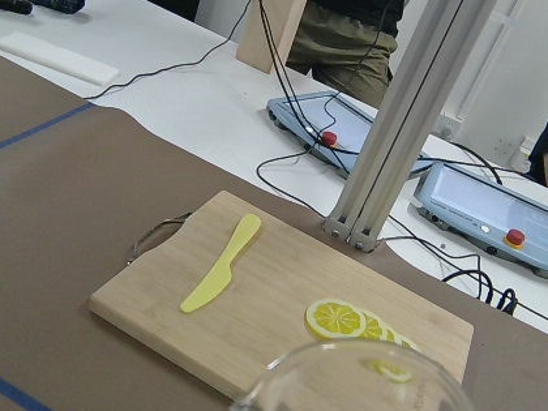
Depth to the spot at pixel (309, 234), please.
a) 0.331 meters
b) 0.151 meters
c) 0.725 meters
c) 0.725 meters
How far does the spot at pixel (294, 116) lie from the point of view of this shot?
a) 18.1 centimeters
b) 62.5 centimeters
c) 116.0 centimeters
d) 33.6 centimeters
c) 116.0 centimeters
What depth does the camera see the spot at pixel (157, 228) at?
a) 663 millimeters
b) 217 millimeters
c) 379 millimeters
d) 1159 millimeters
a) 663 millimeters
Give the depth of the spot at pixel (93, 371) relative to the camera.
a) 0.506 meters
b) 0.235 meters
a) 0.506 meters
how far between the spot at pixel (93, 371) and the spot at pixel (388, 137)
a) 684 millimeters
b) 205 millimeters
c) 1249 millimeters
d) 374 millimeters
d) 374 millimeters
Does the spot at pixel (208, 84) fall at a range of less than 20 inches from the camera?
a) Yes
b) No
b) No
